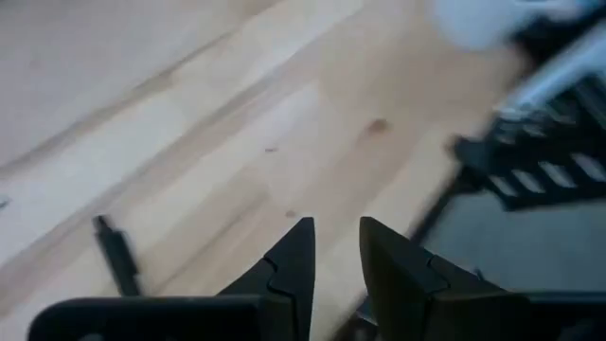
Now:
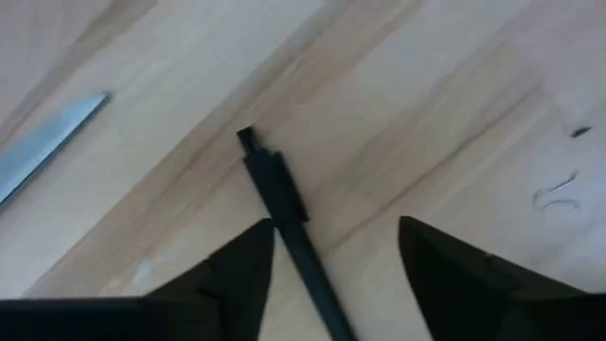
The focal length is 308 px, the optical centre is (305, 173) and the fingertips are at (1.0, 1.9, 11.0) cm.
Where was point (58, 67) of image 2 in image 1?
out of view
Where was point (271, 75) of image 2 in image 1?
[119, 189]
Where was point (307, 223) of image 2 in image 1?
[137, 276]
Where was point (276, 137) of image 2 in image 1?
[120, 223]
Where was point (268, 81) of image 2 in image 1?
[120, 192]
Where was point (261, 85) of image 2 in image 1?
[116, 194]
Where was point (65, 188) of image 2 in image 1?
out of view
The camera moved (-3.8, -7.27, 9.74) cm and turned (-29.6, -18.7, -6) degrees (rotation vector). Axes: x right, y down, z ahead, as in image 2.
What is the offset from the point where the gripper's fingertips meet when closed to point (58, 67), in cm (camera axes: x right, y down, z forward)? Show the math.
Match in image 1: out of view, so can't triangulate
Depth ≈ 10.6 cm
Right of the camera = (x - centre x) * depth / focal length = (58 - 305) * 10.6 / 308 = -8.5 cm
Down from the camera = (y - centre y) * depth / focal length = (67 - 173) * 10.6 / 308 = -3.6 cm
Offset = (right, down, depth) - fingertips = (-8.5, -3.6, 10.6) - (1.0, 1.9, 11.0) = (-9.5, -5.5, -0.4) cm
Is that point where the fingertips would close? no
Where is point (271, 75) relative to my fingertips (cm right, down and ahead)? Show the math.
Match in image 1: (119, 189)
Lens distortion: small
Corrected for the turn = (119, 189) rotated by (29.6, 18.7, 6) degrees = (233, 12)
Parallax in y = 12 - 75 = -63 px
Pixels from centre = 12 - 173 = -161 px
Depth = (focal length * move down - pixels from centre * move ahead) / parallax = (308 * (-7.27) - (-161) * 9.74) / (-63) = (-2239.16 - (-1568.14)) / (-63) = -671.02 / (-63) = 10.7 cm
Right of the camera = (x - centre x) * depth / focal length = (271 - 305) * 10.7 / 308 = -1.2 cm
Down from the camera = (y - centre y) * depth / focal length = (75 - 173) * 10.7 / 308 = -3.4 cm
Offset = (right, down, depth) - fingertips = (-1.2, -3.4, 10.7) - (1.0, 1.9, 11.0) = (-2.2, -5.3, -0.3) cm
Is that point where the fingertips would close? no
